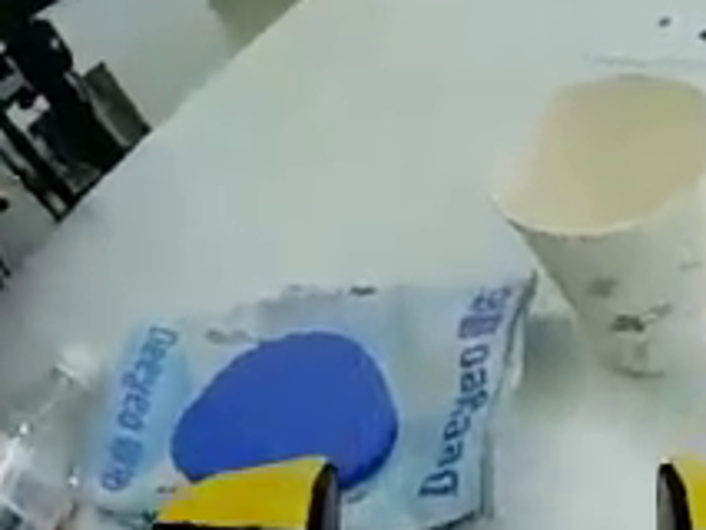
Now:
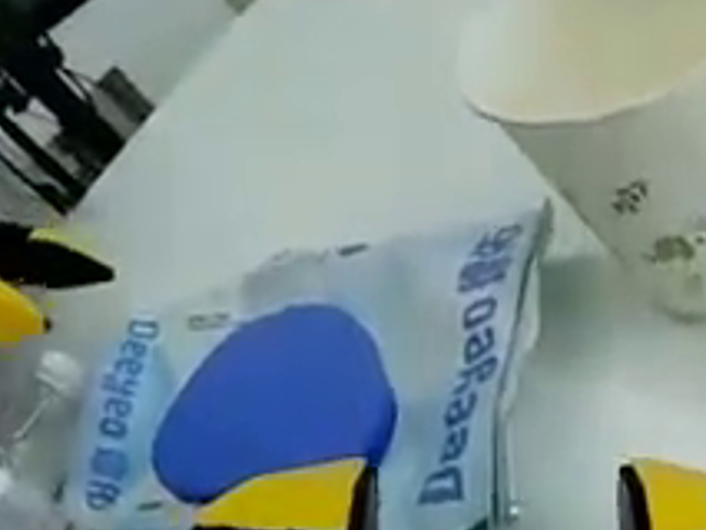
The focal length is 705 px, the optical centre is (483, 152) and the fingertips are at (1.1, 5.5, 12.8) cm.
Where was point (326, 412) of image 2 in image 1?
[333, 423]
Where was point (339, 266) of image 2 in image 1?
[351, 304]
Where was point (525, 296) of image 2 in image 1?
[512, 345]
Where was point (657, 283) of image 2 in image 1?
[614, 346]
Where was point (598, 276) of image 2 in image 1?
[568, 335]
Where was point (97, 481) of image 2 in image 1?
[113, 466]
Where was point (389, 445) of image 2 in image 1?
[391, 452]
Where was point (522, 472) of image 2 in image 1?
[504, 478]
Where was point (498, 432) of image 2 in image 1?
[488, 446]
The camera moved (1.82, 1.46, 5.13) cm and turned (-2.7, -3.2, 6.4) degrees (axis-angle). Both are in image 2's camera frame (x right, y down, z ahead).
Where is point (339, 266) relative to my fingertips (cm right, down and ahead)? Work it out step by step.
In image 1: (351, 304)
Lens distortion: small
With the camera's turn undone = (351, 304) rotated by (2.7, 3.2, -6.4) degrees = (408, 280)
Shift in x = 408 - 339 = 69 px
Pixels from centre = 408 - 483 = -75 px
Depth = (focal length * move right - pixels from centre * move ahead) / shift = (705 * 1.82 - (-75) * 5.13) / 69 = (1283.1 - (-384.75)) / 69 = 1667.85 / 69 = 24.2 cm
Right of the camera = (x - centre x) * depth / focal length = (339 - 483) * 24.2 / 705 = -4.9 cm
Down from the camera = (y - centre y) * depth / focal length = (266 - 152) * 24.2 / 705 = 3.9 cm
Offset = (right, down, depth) - fingertips = (-4.9, 3.9, 24.2) - (1.1, 5.5, 12.8) = (-6.0, -1.6, 11.4) cm
Is that point where the fingertips would close? no
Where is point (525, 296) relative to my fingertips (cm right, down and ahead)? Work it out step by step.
In image 1: (512, 345)
Lens distortion: small
With the camera's turn undone = (512, 345) rotated by (2.7, 3.2, -6.4) degrees = (570, 304)
Shift in x = 570 - 525 = 45 px
Pixels from centre = 570 - 483 = 87 px
Depth = (focal length * move right - pixels from centre * move ahead) / shift = (705 * 1.82 - 87 * 5.13) / 45 = (1283.1 - 446.31) / 45 = 836.79 / 45 = 18.6 cm
Right of the camera = (x - centre x) * depth / focal length = (525 - 483) * 18.6 / 705 = 1.1 cm
Down from the camera = (y - centre y) * depth / focal length = (296 - 152) * 18.6 / 705 = 3.8 cm
Offset = (right, down, depth) - fingertips = (1.1, 3.8, 18.6) - (1.1, 5.5, 12.8) = (0.0, -1.7, 5.8) cm
Is that point where the fingertips would close? no
